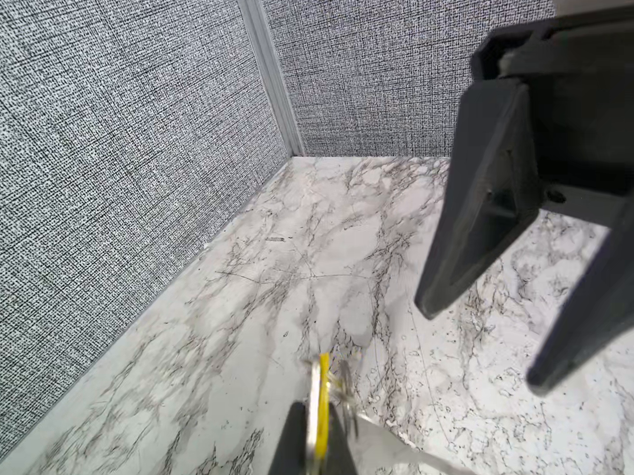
Which lies at the greater depth: the point at (236, 317) or the point at (249, 87)?
(1) the point at (236, 317)
(2) the point at (249, 87)
(2) the point at (249, 87)
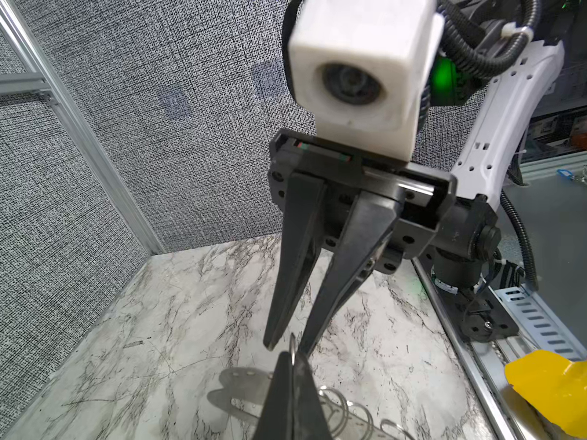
Which lies at the greater depth: the point at (125, 190) or the point at (314, 165)?
(1) the point at (125, 190)
(2) the point at (314, 165)
(1) the point at (125, 190)
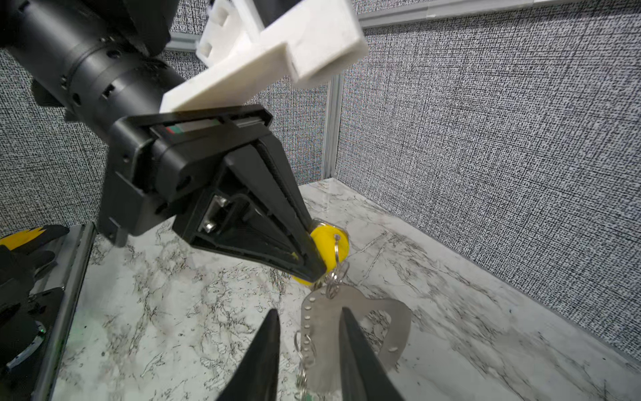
Which lies at the greater depth: the point at (500, 213) or the point at (173, 295)?
(1) the point at (500, 213)
(2) the point at (173, 295)
(1) the point at (500, 213)
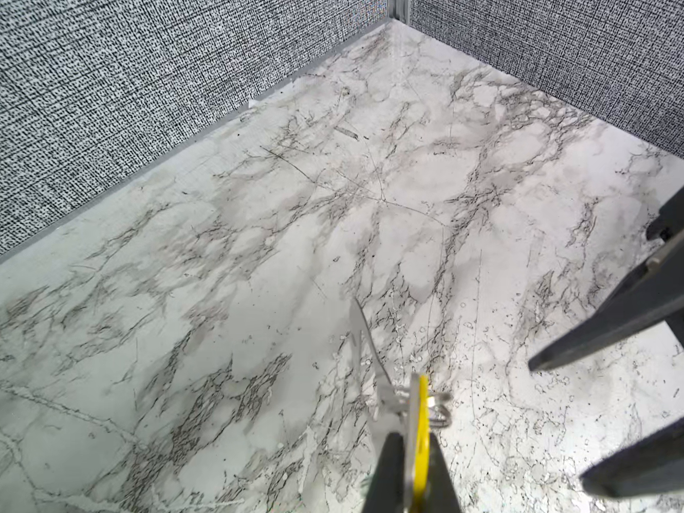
Which lies at the greater depth: the point at (582, 20) or the point at (482, 350)?
(1) the point at (582, 20)
(2) the point at (482, 350)
(1) the point at (582, 20)
